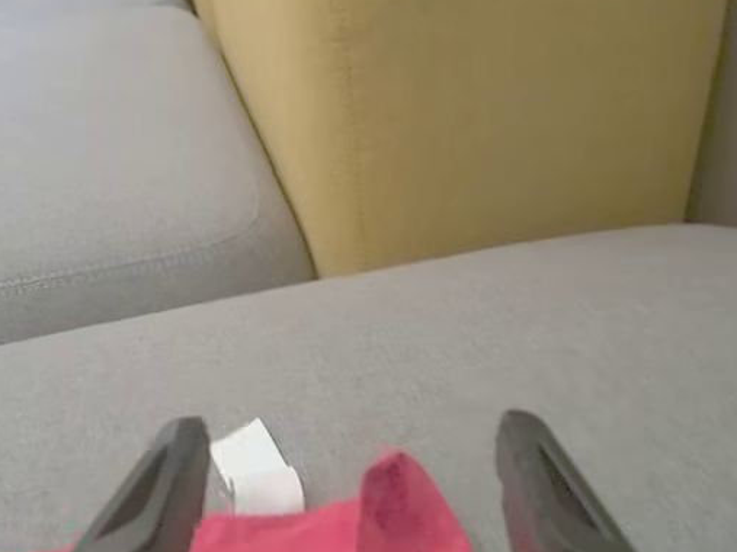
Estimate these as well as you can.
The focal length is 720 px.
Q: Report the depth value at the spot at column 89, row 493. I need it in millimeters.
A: It's 274 millimeters away.
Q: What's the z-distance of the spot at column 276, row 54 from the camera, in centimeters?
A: Around 61.9 centimeters.
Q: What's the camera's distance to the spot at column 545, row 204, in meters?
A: I'd say 0.570 meters.
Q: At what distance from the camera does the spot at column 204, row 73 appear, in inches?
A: Close to 40.4 inches.
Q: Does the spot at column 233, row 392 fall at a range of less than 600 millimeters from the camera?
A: yes
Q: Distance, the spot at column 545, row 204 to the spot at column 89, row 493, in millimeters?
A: Around 411 millimeters, point to point.
